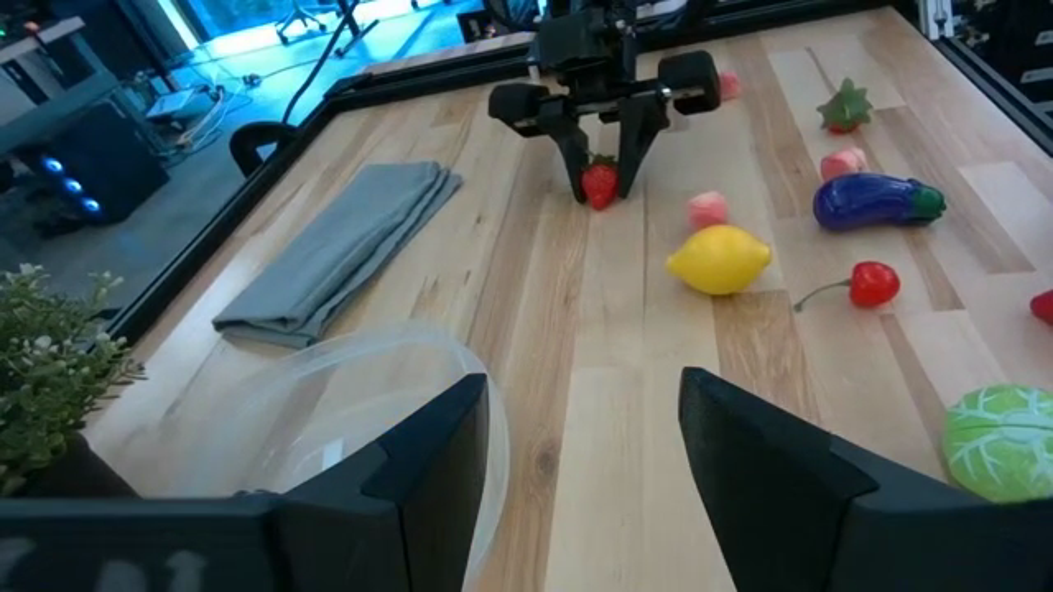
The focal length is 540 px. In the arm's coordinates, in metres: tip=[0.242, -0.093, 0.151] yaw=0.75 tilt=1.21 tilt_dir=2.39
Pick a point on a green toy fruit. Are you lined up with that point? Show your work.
Green toy fruit: at (999, 420)
Spot straight below the gripper: below the picture
Gap right in the picture ≈ 0.158 m
Gap up in the picture ≈ 0.059 m
Picture right, in the arm's axes = (cos(yaw), sin(yaw)) = (cos(0.75), sin(0.75)) = (0.732, 0.682)
Picture up, in the arm's axes = (-sin(yaw), cos(yaw)) = (-0.682, 0.732)
Move = gap right × picture right + gap up × picture up = 0.158 × (0.732, 0.682) + 0.059 × (-0.682, 0.732) = (0.075, 0.151) m
Target = tip + move = (0.242, -0.093) + (0.075, 0.151) = (0.317, 0.058) m
Distance to move = √(0.075² + 0.151²) = 0.169 m
Lined up (within 0.02 m)? 0.169 ≥ 0.02, so no
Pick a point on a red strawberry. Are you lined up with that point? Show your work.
Red strawberry: at (601, 173)
Spot straight below the gripper: below the picture
Gap right in the picture ≈ 0.022 m
Gap up in the picture ≈ 0.335 m
Picture right, in the arm's axes = (cos(yaw), sin(yaw)) = (cos(0.75), sin(0.75)) = (0.732, 0.682)
Picture up, in the arm's axes = (-sin(yaw), cos(yaw)) = (-0.682, 0.732)
Move = gap right × picture right + gap up × picture up = 0.022 × (0.732, 0.682) + 0.335 × (-0.682, 0.732) = (-0.212, 0.260) m
Target = tip + move = (0.242, -0.093) + (-0.212, 0.260) = (0.030, 0.167) m
Distance to move = √((-0.212)² + 0.260²) = 0.335 m
Lined up (within 0.02 m)? 0.335 ≥ 0.02, so no
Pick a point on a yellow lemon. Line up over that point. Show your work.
Yellow lemon: at (721, 257)
Spot straight below the gripper: below the picture
Gap right in the picture ≈ 0.083 m
Gap up in the picture ≈ 0.193 m
Picture right, in the arm's axes = (cos(yaw), sin(yaw)) = (cos(0.75), sin(0.75)) = (0.732, 0.682)
Picture up, in the arm's axes = (-sin(yaw), cos(yaw)) = (-0.682, 0.732)
Move = gap right × picture right + gap up × picture up = 0.083 × (0.732, 0.682) + 0.193 × (-0.682, 0.732) = (-0.071, 0.198) m
Target = tip + move = (0.242, -0.093) + (-0.071, 0.198) = (0.171, 0.105) m
Distance to move = √((-0.071)² + 0.198²) = 0.210 m
Lined up before moving (within 0.02 m)? 0.210 ≥ 0.02, so no
